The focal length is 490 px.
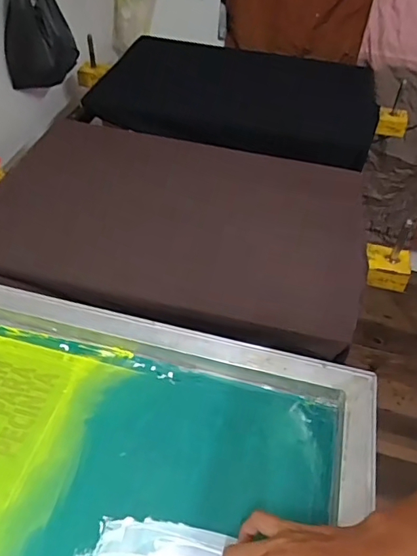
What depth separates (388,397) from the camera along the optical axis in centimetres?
157.4

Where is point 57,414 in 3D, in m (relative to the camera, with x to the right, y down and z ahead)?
(-0.167, 0.151, 0.548)

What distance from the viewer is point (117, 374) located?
0.589 meters

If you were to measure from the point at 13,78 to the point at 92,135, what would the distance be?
0.909ft

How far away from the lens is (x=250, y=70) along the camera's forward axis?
1.174 metres

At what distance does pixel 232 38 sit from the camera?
5.189 ft

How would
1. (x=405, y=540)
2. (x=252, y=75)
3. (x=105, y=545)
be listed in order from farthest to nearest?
(x=252, y=75), (x=105, y=545), (x=405, y=540)

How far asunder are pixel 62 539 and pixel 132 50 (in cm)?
117.7

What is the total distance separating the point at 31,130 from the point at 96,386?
0.775m

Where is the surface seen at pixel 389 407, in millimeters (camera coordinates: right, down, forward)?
(576, 412, 1552)

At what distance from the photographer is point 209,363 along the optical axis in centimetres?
59.4

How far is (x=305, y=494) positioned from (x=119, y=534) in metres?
0.189

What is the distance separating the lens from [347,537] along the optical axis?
1.269 feet

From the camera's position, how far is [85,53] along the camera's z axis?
1112mm

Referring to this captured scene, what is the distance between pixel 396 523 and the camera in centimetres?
37.5

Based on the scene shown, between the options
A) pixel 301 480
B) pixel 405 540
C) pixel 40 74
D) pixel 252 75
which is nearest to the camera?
pixel 405 540

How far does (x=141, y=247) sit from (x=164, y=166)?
19.3 centimetres

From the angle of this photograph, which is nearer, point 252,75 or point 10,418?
point 10,418

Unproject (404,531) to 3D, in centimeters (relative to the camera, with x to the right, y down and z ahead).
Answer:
(14.7, 19.1, 36.8)

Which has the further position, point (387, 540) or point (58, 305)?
point (58, 305)

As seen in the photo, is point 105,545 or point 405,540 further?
point 105,545

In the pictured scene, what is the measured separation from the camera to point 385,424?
151.5 cm

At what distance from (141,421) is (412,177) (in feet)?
4.819
